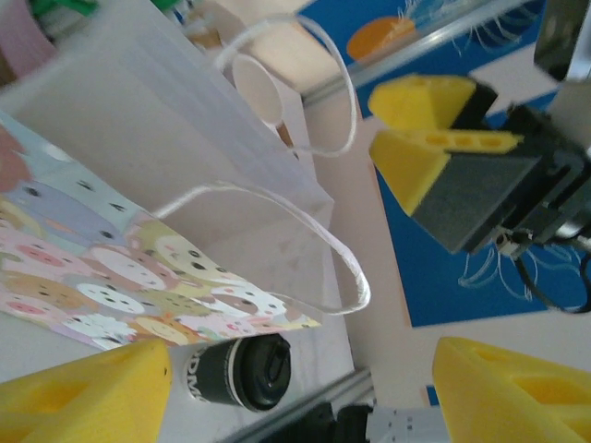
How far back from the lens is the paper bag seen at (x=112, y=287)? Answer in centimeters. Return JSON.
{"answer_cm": 24.5}
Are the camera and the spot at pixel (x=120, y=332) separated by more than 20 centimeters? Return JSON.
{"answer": true}
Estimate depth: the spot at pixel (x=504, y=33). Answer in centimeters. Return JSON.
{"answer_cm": 77.5}
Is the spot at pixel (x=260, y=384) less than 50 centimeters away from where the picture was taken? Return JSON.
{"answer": true}
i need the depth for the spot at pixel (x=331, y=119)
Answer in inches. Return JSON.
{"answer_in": 39.2}
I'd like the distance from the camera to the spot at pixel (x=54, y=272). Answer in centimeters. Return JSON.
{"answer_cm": 24.0}
